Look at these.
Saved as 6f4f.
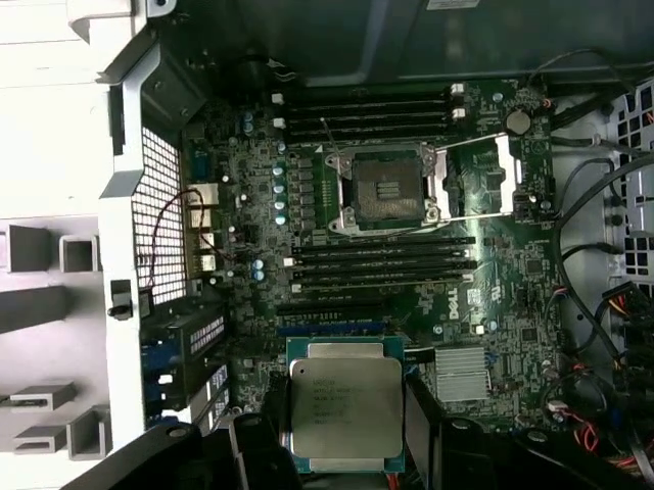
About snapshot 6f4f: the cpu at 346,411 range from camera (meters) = 0.152
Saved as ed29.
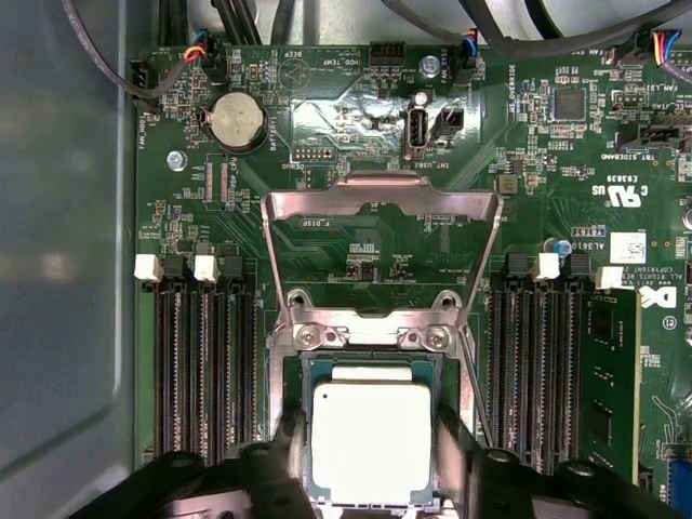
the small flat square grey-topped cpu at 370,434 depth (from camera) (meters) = 0.152
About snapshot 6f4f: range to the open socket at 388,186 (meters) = 0.344
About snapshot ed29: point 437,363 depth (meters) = 0.156
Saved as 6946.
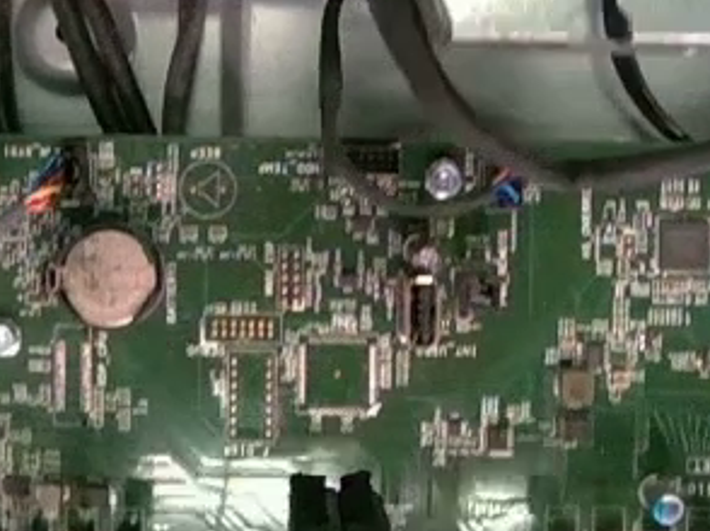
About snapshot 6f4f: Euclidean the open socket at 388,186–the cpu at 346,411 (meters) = 0.229
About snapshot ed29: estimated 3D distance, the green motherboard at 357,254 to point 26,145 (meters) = 0.105
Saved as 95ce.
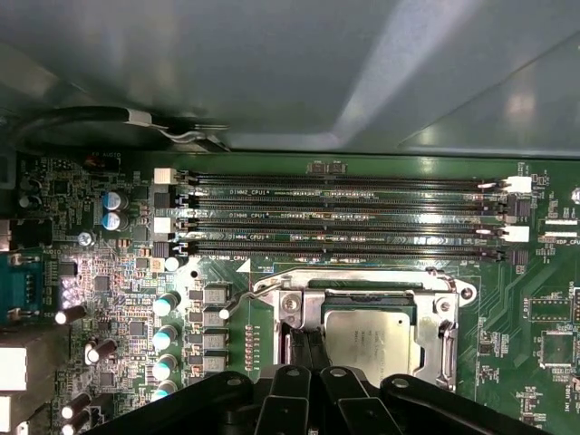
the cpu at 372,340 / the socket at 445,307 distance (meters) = 0.037
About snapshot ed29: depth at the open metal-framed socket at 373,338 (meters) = 0.155
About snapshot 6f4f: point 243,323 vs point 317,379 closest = point 317,379
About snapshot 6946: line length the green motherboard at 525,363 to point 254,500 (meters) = 0.066
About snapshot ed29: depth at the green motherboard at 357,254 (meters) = 0.161
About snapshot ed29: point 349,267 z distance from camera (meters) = 0.161
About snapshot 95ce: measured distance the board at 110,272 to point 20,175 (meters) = 0.061
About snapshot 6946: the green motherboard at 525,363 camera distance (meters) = 0.215
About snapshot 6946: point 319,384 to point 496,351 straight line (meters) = 0.039
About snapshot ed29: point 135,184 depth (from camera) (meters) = 0.163
